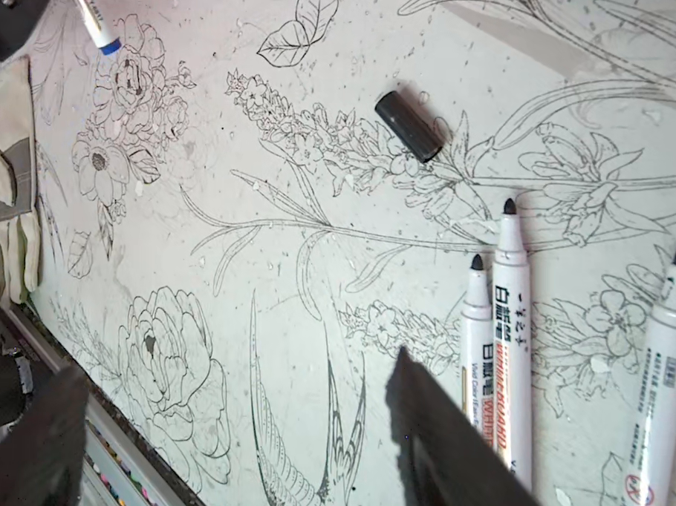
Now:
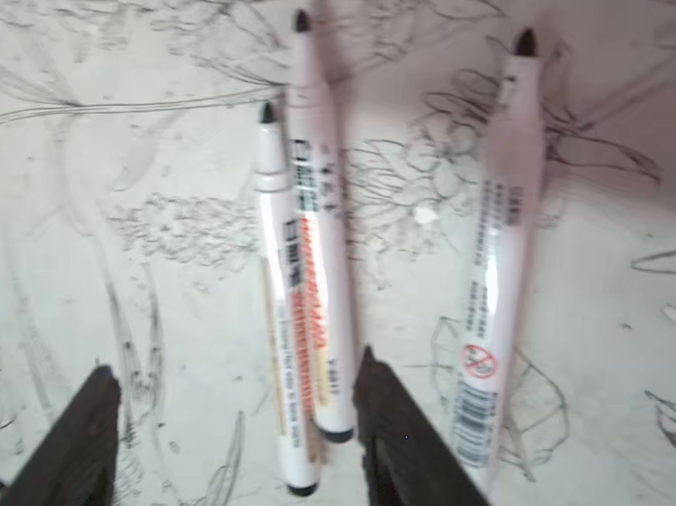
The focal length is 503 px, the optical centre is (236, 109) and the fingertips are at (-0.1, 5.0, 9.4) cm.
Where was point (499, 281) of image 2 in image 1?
[658, 430]
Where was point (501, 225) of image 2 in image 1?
[659, 384]
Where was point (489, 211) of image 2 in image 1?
[649, 371]
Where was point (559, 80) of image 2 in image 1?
out of view
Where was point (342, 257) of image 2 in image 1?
[527, 382]
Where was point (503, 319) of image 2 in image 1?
[661, 461]
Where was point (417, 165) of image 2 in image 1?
[594, 326]
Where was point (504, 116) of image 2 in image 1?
[664, 305]
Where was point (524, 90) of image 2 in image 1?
out of view
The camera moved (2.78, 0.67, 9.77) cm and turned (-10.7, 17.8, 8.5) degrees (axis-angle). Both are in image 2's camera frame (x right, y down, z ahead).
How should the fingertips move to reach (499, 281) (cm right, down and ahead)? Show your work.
Match in image 1: (658, 430)
Lens distortion: small
With the camera's turn undone = (658, 430) rotated by (10.7, -17.8, -8.5) degrees = (446, 230)
Disparity in x = 446 - 499 = -53 px
Pixels from centre = 446 - 236 = 210 px
Depth = (focal length × move right - pixels from centre × move ahead) / disparity = (503 × 2.78 - 210 × 9.77) / (-53) = (1398.34 - 2051.7) / (-53) = -653.36 / (-53) = 12.3 cm
Right of the camera ≈ 6.5 cm
Down from the camera ≈ 4.0 cm
From the fingertips = (right, down, depth) - fingertips = (6.5, 4.0, 12.3) - (-0.1, 5.0, 9.4) = (6.6, -1.0, 2.9) cm
Would the fingertips close on that exact spot? no
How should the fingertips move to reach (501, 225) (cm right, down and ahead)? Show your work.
Match in image 1: (659, 384)
Lens distortion: small
With the camera's turn undone = (659, 384) rotated by (10.7, -17.8, -8.5) degrees = (446, 197)
Disparity in x = 446 - 501 = -55 px
Pixels from centre = 446 - 236 = 210 px
Depth = (focal length × move right - pixels from centre × move ahead) / disparity = (503 × 2.78 - 210 × 9.77) / (-55) = (1398.34 - 2051.7) / (-55) = -653.36 / (-55) = 11.9 cm
Right of the camera = (x - centre x) × depth / focal length = (501 - 236) × 11.9 / 503 = 6.3 cm
Down from the camera = (y - centre y) × depth / focal length = (225 - 109) × 11.9 / 503 = 2.7 cm
From the fingertips = (right, down, depth) - fingertips = (6.3, 2.7, 11.9) - (-0.1, 5.0, 9.4) = (6.4, -2.3, 2.5) cm
Would the fingertips close on that exact spot? no
